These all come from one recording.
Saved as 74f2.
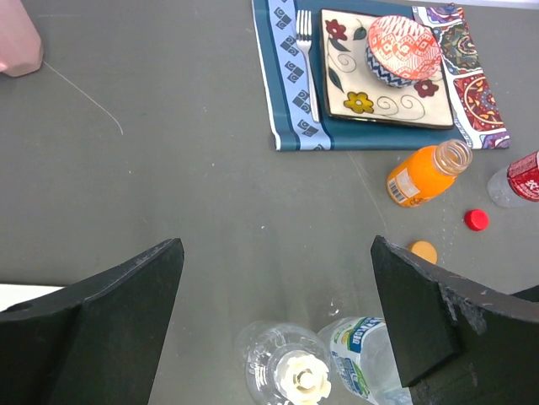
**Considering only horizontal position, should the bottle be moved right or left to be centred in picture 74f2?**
left

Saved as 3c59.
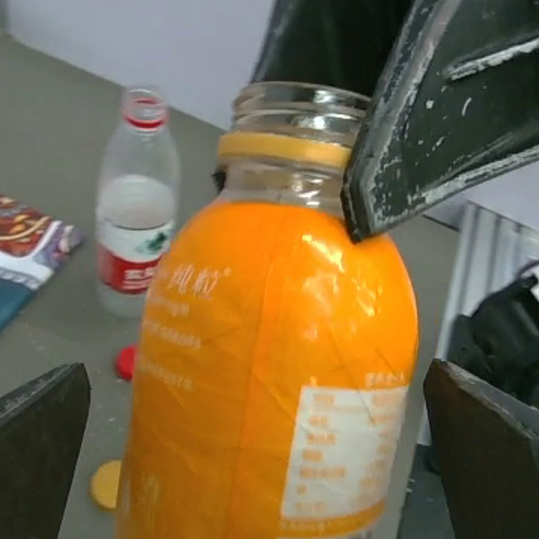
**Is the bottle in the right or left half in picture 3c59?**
left

